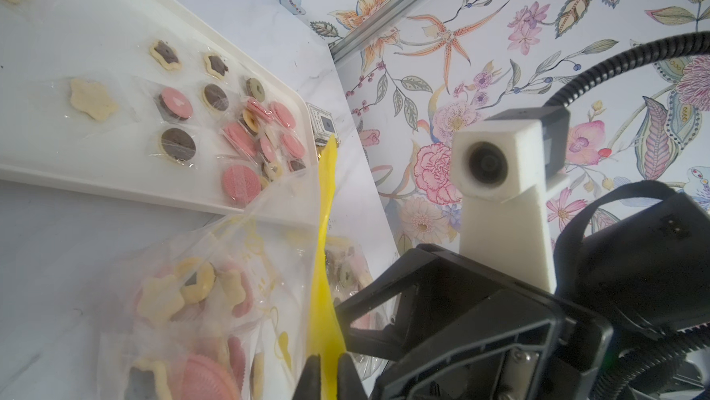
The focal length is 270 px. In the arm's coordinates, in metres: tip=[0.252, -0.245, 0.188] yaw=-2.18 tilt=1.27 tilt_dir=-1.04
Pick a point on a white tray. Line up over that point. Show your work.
White tray: at (118, 179)
Spot straight below the gripper: (123, 388)
Error right in the image ~ -0.057 m
Error up in the image ~ 0.131 m
Image right, in the arm's axes = (cos(yaw), sin(yaw)) = (cos(-2.18), sin(-2.18)) = (-0.572, -0.820)
Image up, in the arm's axes = (-sin(yaw), cos(yaw)) = (0.820, -0.572)
Move = error right * image right + error up * image up = -0.057 * (-0.572, -0.820) + 0.131 * (0.820, -0.572) = (0.140, -0.028) m
New position = tip + move = (0.252, -0.245) + (0.140, -0.028) = (0.392, -0.273) m
Length of the move = sqrt(0.140**2 + (-0.028)**2) = 0.143 m
Already lined up (within 0.02 m)? 0.143 >= 0.02, so no
